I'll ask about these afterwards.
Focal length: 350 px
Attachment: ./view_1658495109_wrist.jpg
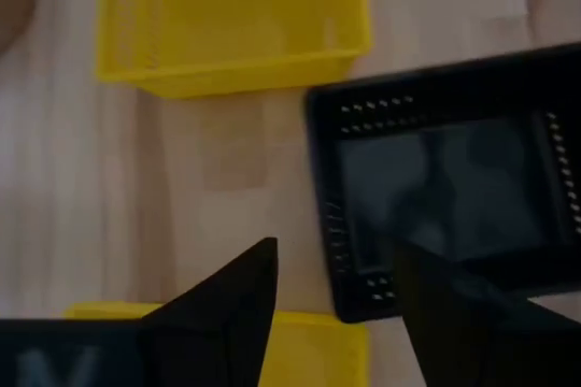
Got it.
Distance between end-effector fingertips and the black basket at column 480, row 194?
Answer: 15.6 cm, roughly.
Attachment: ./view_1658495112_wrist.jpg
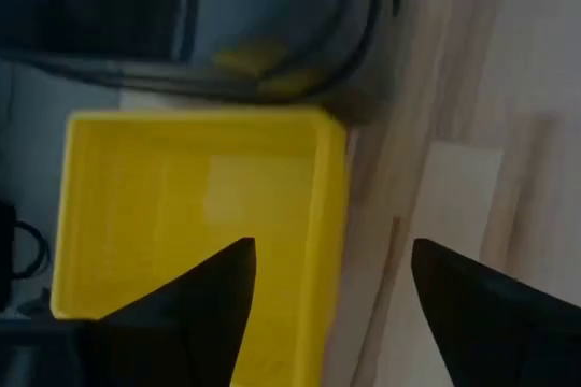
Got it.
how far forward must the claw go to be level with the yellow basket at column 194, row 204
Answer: 13.3 cm in the pointing direction.
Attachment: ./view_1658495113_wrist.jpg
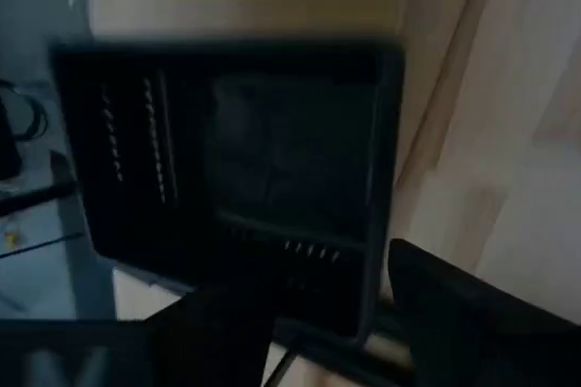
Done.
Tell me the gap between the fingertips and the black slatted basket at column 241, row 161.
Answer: Looks like 15.0 cm.
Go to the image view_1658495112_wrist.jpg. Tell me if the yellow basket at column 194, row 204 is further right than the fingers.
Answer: Nope.
